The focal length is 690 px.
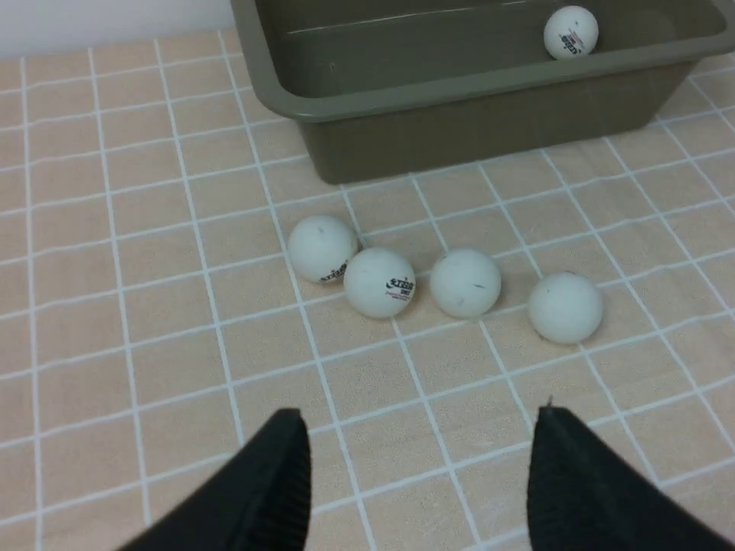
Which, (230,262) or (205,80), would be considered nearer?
(230,262)

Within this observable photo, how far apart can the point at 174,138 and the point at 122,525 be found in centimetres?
26.0

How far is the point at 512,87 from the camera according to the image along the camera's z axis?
380 millimetres

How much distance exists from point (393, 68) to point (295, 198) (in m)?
0.146

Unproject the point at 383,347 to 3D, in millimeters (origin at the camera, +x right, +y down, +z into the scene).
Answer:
(9, 40, 384)

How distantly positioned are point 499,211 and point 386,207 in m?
0.073

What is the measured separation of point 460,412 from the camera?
0.360 meters

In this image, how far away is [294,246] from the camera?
39.1cm

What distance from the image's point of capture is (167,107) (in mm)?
500

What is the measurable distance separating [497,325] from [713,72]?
303 mm

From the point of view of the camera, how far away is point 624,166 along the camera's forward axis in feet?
1.535

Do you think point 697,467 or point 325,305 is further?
point 325,305

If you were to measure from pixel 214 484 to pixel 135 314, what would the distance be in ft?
1.072

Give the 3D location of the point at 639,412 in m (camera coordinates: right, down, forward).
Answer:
(0.144, 0.073, 0.359)

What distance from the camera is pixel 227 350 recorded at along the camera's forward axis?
38.3 centimetres

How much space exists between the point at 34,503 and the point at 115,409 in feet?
0.182

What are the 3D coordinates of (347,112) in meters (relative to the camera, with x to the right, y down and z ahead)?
(-0.011, -0.086, 0.367)

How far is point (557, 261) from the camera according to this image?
0.419 metres

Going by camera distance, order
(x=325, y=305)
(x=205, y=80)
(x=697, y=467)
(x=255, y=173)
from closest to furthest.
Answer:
(x=697, y=467)
(x=325, y=305)
(x=255, y=173)
(x=205, y=80)

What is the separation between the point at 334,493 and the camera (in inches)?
13.21

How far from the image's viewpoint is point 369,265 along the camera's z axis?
0.371 m

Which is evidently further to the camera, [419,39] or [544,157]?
[419,39]

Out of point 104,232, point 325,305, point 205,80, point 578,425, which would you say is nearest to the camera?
point 578,425
